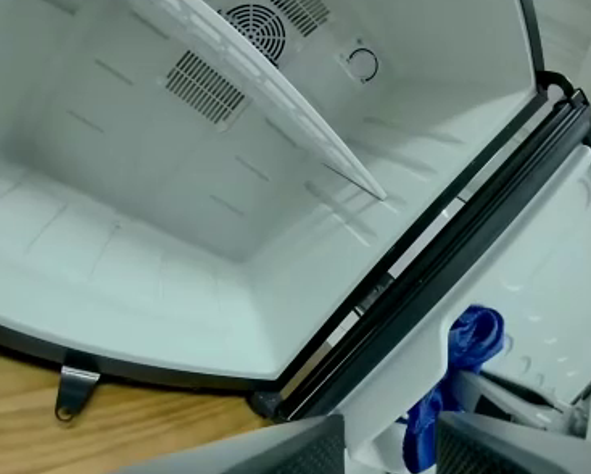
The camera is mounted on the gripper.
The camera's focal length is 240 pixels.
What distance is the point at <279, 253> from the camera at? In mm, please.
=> 323 millimetres
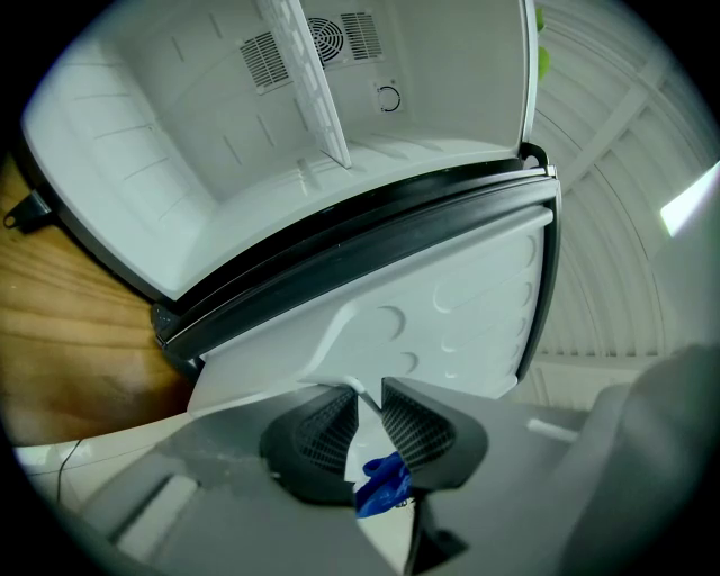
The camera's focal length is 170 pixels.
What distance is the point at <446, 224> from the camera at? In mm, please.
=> 103 millimetres
